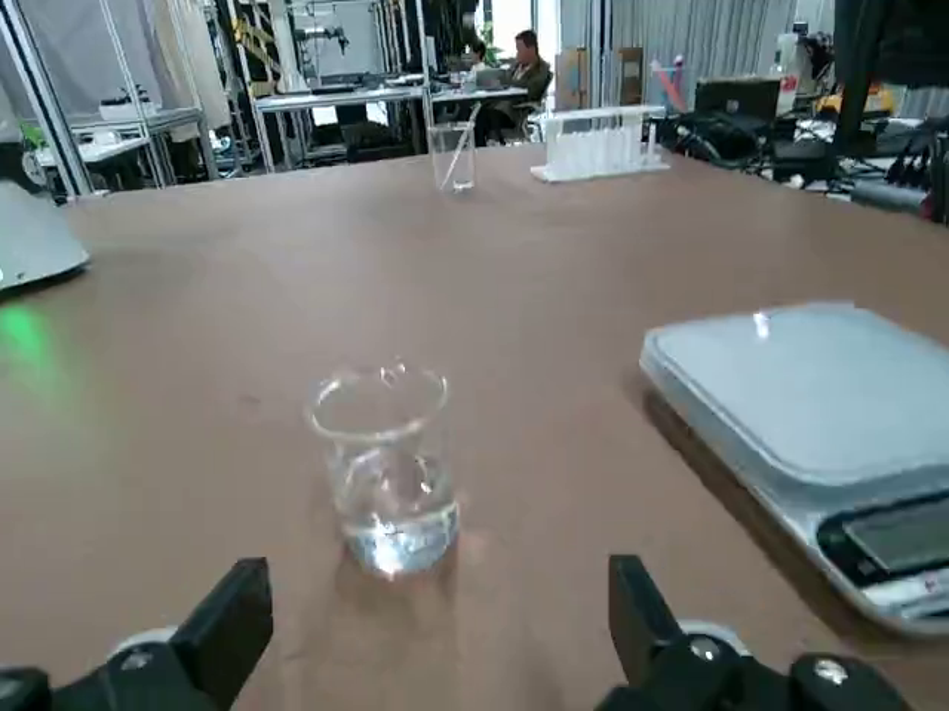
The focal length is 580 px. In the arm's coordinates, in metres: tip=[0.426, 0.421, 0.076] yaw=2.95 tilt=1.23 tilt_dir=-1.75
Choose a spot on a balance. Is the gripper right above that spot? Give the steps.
Balance: at (819, 400)
Spot straight below the gripper: below the picture
Error right in the picture ≈ 0.168 m
Error up in the picture ≈ 0.115 m
Picture right, in the arm's axes = (cos(yaw), sin(yaw)) = (cos(2.95), sin(2.95)) = (-0.982, 0.190)
Picture up, in the arm's axes = (-sin(yaw), cos(yaw)) = (-0.190, -0.982)
Move = error right × picture right + error up × picture up = 0.168 × (-0.982, 0.190) + 0.115 × (-0.190, -0.982) = (-0.187, -0.081) m
New position = tip + move = (0.426, 0.421) + (-0.187, -0.081) = (0.239, 0.340) m
Distance to move = √((-0.187)² + (-0.081)²) = 0.204 m
Lined up (within 0.02 m)? 0.204 ≥ 0.02, so no
